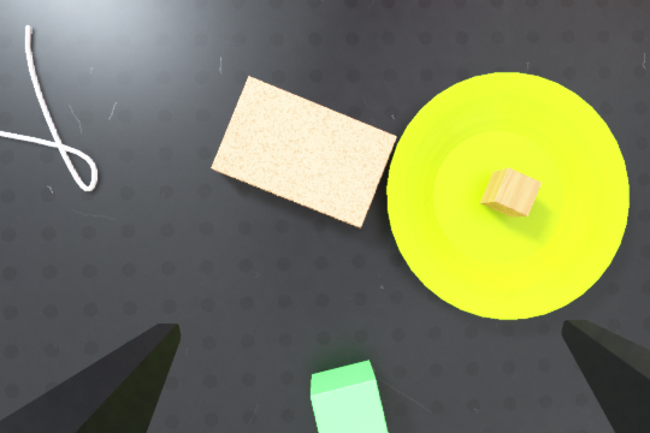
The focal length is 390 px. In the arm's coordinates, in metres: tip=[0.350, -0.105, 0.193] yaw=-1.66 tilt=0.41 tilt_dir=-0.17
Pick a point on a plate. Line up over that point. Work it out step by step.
Plate: pixel (492, 242)
Spot straight below the gripper: (338, 255)
Offset right in the picture ≈ 0.134 m
Offset up in the picture ≈ 0.011 m
Picture right, in the arm's axes = (cos(yaw), sin(yaw)) = (cos(-1.66), sin(-1.66)) = (-0.089, -0.996)
Picture up, in the arm's axes = (-sin(yaw), cos(yaw)) = (0.996, -0.089)
Move = offset right * picture right + offset up * picture up = 0.134 * (-0.089, -0.996) + 0.011 * (0.996, -0.089) = (-0.001, -0.134) m
Target = tip + move = (0.350, -0.105) + (-0.001, -0.134) = (0.349, -0.239) m
Length of the move = sqrt((-0.001)^2 + (-0.134)^2) = 0.134 m
Already lined up (within 0.02 m)? 0.134 >= 0.02, so no
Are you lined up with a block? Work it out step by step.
Block: pixel (347, 401)
Spot straight below the gripper: (338, 255)
Offset right in the picture ≈ 0.004 m
Offset up in the picture ≈ -0.106 m
Picture right, in the arm's axes = (cos(yaw), sin(yaw)) = (cos(-1.66), sin(-1.66)) = (-0.089, -0.996)
Picture up, in the arm's axes = (-sin(yaw), cos(yaw)) = (0.996, -0.089)
Move = offset right * picture right + offset up * picture up = 0.004 * (-0.089, -0.996) + (-0.106) * (0.996, -0.089) = (-0.106, 0.005) m
Target = tip + move = (0.350, -0.105) + (-0.106, 0.005) = (0.244, -0.100) m
Length of the move = sqrt((-0.106)^2 + 0.005^2) = 0.106 m
Lined up (within 0.02 m)? 0.106 >= 0.02, so no
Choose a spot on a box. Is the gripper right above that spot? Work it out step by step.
Box: pixel (303, 152)
Spot straight below the gripper: (338, 255)
Offset right in the picture ≈ -0.029 m
Offset up in the picture ≈ 0.085 m
Picture right, in the arm's axes = (cos(yaw), sin(yaw)) = (cos(-1.66), sin(-1.66)) = (-0.089, -0.996)
Picture up, in the arm's axes = (-sin(yaw), cos(yaw)) = (0.996, -0.089)
Move = offset right * picture right + offset up * picture up = -0.029 * (-0.089, -0.996) + 0.085 * (0.996, -0.089) = (0.087, 0.021) m
Target = tip + move = (0.350, -0.105) + (0.087, 0.021) = (0.437, -0.084) m
Length of the move = sqrt(0.087^2 + 0.021^2) = 0.089 m
Lined up (within 0.02 m)? 0.089 >= 0.02, so no
